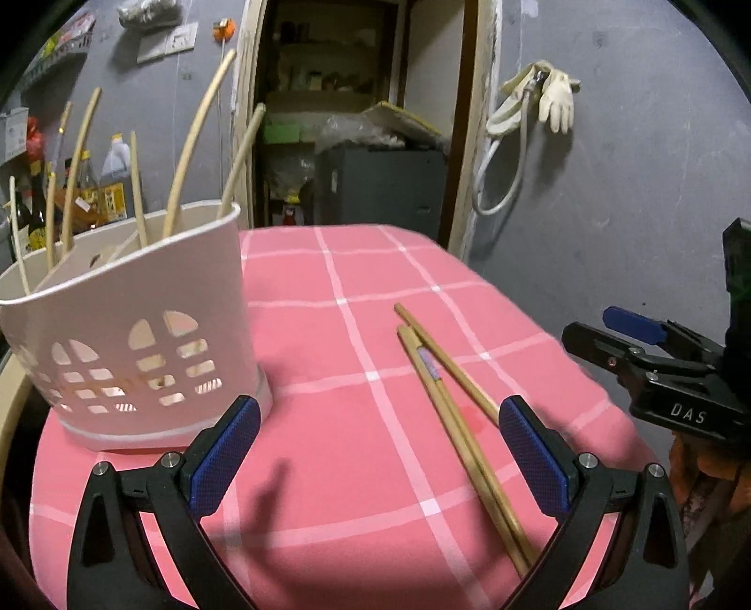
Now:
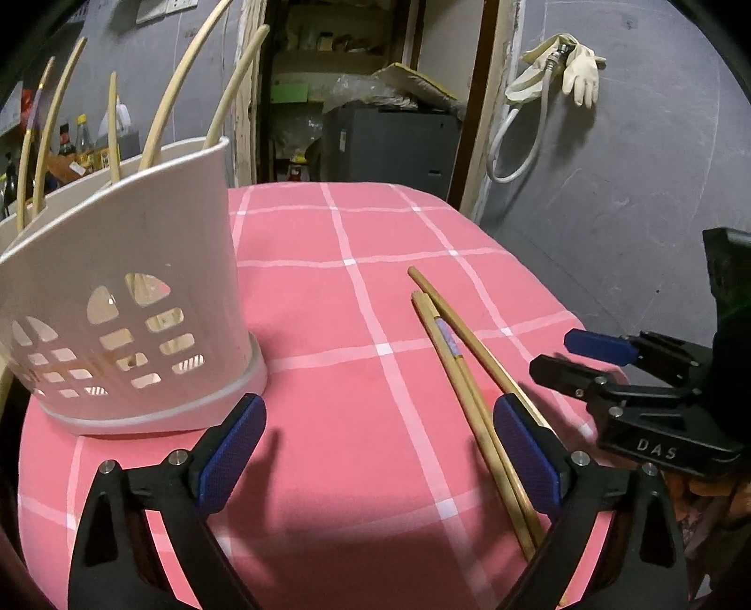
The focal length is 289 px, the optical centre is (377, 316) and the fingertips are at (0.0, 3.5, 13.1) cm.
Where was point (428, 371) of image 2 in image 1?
[411, 393]
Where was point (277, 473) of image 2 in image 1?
[283, 491]
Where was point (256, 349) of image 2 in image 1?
[263, 377]
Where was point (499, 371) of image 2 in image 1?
[476, 391]
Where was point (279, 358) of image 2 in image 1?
[282, 386]
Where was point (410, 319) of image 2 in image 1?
[396, 349]
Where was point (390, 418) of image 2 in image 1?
[378, 433]
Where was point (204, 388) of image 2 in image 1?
[220, 408]
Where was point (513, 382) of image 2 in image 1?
[490, 401]
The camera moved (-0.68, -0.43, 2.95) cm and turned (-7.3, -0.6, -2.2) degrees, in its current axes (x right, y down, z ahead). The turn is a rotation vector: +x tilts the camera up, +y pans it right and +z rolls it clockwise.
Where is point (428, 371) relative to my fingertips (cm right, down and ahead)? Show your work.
Same point in image 1: (411, 393)
Lens distortion: small
Corrected for the turn = (411, 393) rotated by (7.3, 0.6, 2.2) degrees = (411, 356)
Shift in x = 411 − 428 = -17 px
Pixels from centre = 411 − 377 = 34 px
Depth = (focal length × move right − pixels from centre × move ahead) / shift = (289 × (-0.68) − 34 × 2.95) / (-17) = (-196.52 − 100.3) / (-17) = -296.82 / (-17) = 17.5 cm
Right of the camera = (x − centre x) × depth / focal length = (428 − 377) × 17.5 / 289 = 3.1 cm
Down from the camera = (y − centre y) × depth / focal length = (371 − 316) × 17.5 / 289 = 3.3 cm
Offset = (right, down, depth) − fingertips = (3.1, 3.3, 17.5) − (0.0, 3.5, 13.1) = (3.1, -0.2, 4.4) cm
Is that point where the fingertips would close? no
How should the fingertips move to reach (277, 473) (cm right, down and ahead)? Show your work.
Same point in image 1: (283, 491)
Lens distortion: too large to triangulate
Depth ≈ 11.8 cm
Right of the camera ≈ -4.8 cm
Down from the camera ≈ 7.5 cm
Offset = (right, down, depth) − fingertips = (-4.8, 7.5, 11.8) − (0.0, 3.5, 13.1) = (-4.8, 4.0, -1.3) cm
Is that point where the fingertips would close? no
